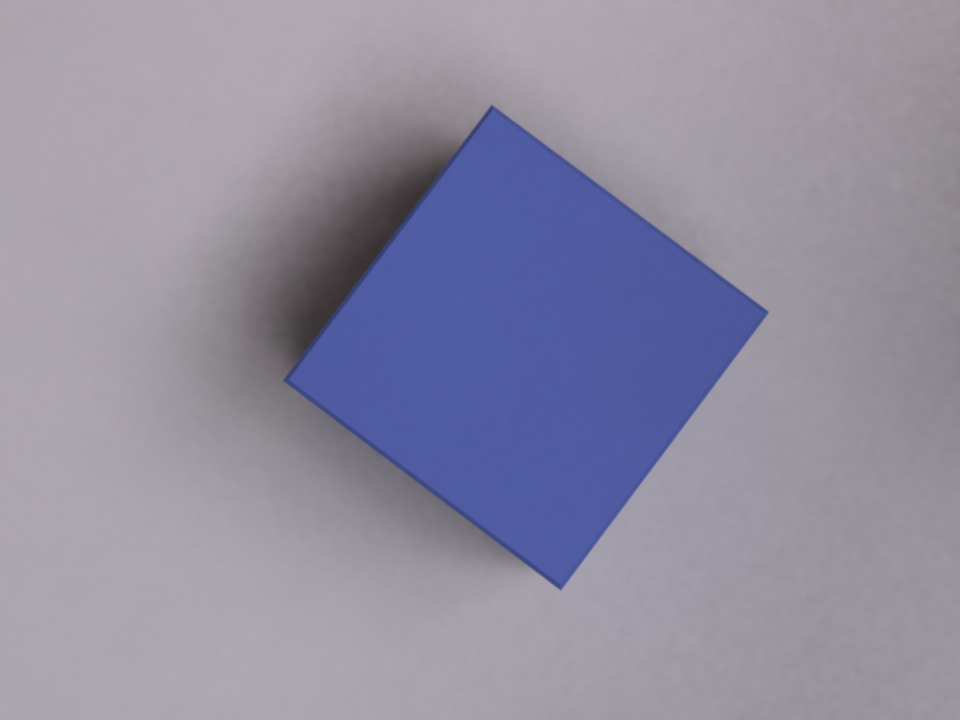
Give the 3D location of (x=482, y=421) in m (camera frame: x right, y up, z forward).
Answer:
(0.000, -0.010, 0.330)

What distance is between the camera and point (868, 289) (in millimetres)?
388

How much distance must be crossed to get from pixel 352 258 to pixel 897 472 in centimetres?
11.2

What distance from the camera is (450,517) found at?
0.39m

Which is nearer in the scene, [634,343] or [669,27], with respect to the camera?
[634,343]

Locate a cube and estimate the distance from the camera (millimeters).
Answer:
(526, 347), 330 millimeters

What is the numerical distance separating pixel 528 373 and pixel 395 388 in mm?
22

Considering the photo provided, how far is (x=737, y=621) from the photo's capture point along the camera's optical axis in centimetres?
38.5

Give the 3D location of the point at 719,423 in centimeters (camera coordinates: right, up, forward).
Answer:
(4.6, -1.2, 38.7)

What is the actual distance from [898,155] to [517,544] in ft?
0.39

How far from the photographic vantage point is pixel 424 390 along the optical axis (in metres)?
0.33

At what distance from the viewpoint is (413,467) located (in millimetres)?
329

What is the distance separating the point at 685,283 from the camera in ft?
1.08

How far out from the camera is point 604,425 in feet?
1.08

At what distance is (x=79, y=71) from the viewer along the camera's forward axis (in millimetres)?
390

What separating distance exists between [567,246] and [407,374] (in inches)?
1.32

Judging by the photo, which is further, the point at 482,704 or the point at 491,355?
the point at 482,704
